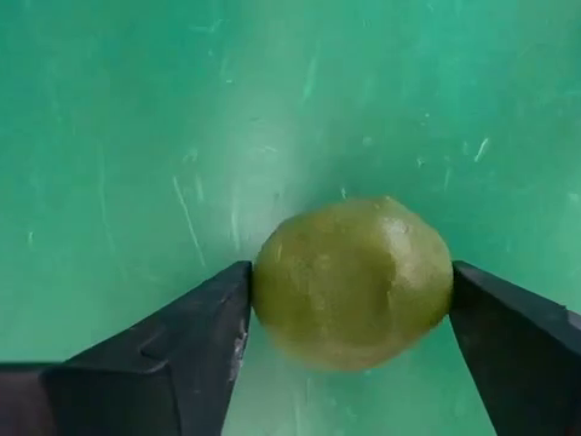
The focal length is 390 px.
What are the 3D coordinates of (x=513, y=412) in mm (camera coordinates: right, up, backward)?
(44, -38, -74)

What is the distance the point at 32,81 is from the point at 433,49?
0.458 ft

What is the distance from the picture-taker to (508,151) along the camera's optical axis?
0.418ft

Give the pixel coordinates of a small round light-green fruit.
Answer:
(352, 281)

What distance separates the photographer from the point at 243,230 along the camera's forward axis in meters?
0.133

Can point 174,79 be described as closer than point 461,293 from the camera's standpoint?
No

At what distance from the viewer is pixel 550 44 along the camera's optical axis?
0.421ft

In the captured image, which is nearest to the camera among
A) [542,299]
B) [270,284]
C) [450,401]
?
[542,299]

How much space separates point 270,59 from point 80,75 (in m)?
0.066

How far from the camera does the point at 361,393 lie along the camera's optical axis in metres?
0.127

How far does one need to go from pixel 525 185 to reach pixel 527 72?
0.040 m

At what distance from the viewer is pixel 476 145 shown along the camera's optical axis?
0.422 feet

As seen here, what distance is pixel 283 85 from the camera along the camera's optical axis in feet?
0.443

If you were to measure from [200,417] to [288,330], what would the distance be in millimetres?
30

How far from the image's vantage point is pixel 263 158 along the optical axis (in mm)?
134

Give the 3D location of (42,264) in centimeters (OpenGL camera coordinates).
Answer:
(-8.3, -1.6, -13.8)

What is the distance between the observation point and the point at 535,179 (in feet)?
0.414

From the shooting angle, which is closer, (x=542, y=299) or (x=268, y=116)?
(x=542, y=299)
